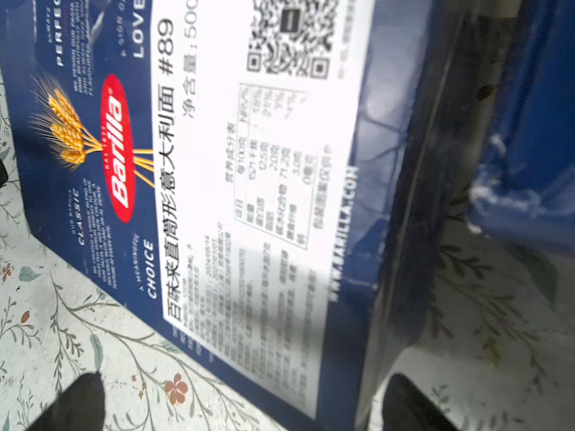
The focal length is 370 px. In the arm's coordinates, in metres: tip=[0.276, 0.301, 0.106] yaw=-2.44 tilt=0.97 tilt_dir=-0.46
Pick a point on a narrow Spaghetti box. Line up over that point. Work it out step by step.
Narrow Spaghetti box: pixel (241, 89)
Spot straight below the gripper: (271, 387)
Offset right in the picture ≈ 0.016 m, ignoring height (the point only appears left of the landing spot because of the viewpoint)
Offset up in the picture ≈ 0.067 m
Picture right, in the arm's axes = (cos(yaw), sin(yaw)) = (cos(-2.44), sin(-2.44)) = (-0.764, -0.645)
Picture up, in the arm's axes = (-sin(yaw), cos(yaw)) = (0.645, -0.764)
Move = offset right · picture right + offset up · picture up = 0.016 · (-0.764, -0.645) + 0.067 · (0.645, -0.764) = (0.031, -0.062) m
New position = tip + move = (0.276, 0.301) + (0.031, -0.062) = (0.307, 0.239) m
Distance to move = √(0.031² + (-0.062)²) = 0.069 m
Lined up before the move (within 0.02 m)? 0.069 ≥ 0.02, so no
